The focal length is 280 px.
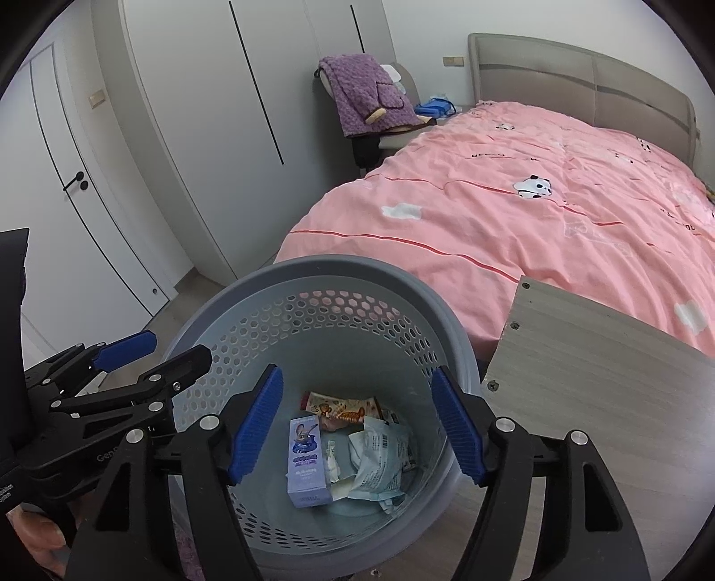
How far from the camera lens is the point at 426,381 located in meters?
0.239

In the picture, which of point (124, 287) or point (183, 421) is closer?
point (183, 421)

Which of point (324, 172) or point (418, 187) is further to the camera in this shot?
point (324, 172)

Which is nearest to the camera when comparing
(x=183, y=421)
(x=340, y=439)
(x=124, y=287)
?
(x=183, y=421)

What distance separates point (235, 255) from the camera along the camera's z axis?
1185 mm

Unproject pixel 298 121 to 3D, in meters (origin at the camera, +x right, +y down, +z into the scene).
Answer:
(-0.312, -0.921, 1.189)

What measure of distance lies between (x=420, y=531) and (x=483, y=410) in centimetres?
7.7

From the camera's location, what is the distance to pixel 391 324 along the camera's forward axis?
0.258 m

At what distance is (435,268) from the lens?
0.365 metres

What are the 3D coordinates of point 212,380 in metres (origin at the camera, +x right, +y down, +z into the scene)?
(-0.153, 0.085, 0.250)

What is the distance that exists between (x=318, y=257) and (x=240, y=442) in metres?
0.205

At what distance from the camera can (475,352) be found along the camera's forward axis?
31.3 cm

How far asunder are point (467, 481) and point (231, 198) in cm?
125.1

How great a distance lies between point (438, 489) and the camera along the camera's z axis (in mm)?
106

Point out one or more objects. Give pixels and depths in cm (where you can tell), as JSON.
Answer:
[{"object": "wooden worktop", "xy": [603, 380]}, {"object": "pale blue packet", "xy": [380, 461], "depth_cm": 29.0}, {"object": "purple cartoon-printed box", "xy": [306, 461], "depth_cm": 27.4}, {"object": "pink bed", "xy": [514, 201], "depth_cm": 43.3}]

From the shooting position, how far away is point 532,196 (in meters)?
0.428

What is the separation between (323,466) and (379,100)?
1.438 meters

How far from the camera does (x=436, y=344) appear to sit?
19.2 centimetres
